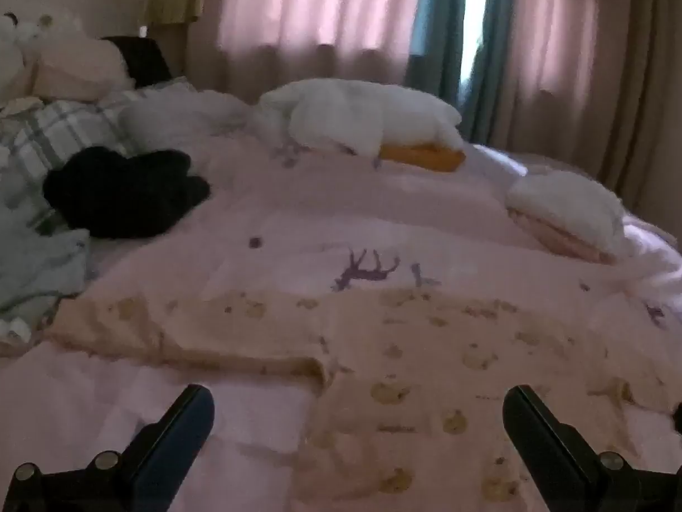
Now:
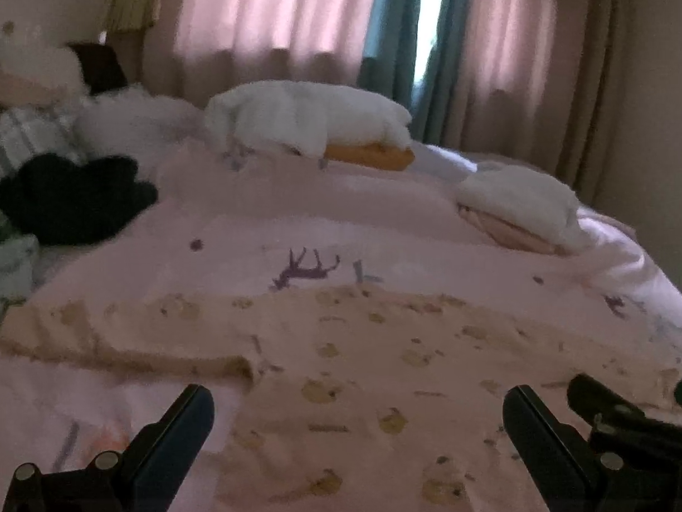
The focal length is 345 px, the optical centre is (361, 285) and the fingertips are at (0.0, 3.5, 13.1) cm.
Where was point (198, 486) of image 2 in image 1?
[270, 484]
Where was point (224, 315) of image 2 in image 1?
[290, 315]
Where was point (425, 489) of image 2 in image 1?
[484, 488]
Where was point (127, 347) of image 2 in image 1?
[193, 344]
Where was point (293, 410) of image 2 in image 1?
[364, 411]
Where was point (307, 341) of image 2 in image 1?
[373, 343]
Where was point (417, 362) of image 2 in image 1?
[476, 366]
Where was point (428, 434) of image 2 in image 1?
[487, 435]
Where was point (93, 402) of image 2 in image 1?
[156, 399]
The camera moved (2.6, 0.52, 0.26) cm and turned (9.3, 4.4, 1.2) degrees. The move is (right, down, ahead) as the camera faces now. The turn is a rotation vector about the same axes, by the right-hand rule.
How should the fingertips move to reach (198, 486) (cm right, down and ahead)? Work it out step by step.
In image 1: (270, 484)
Lens distortion: too large to triangulate
Estimated depth ≈ 18.8 cm
Right of the camera ≈ -11.3 cm
Down from the camera ≈ 13.8 cm
From the fingertips = (right, down, depth) − fingertips = (-11.3, 13.8, 18.8) − (0.0, 3.5, 13.1) = (-11.3, 10.3, 5.7) cm
Between the fingers? no
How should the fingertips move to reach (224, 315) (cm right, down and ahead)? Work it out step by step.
In image 1: (290, 315)
Lens distortion: too large to triangulate
Estimated depth ≈ 35.3 cm
Right of the camera ≈ -15.0 cm
Down from the camera ≈ 3.3 cm
From the fingertips = (right, down, depth) − fingertips = (-15.0, 3.3, 35.3) − (0.0, 3.5, 13.1) = (-15.0, -0.2, 22.2) cm
Between the fingers? no
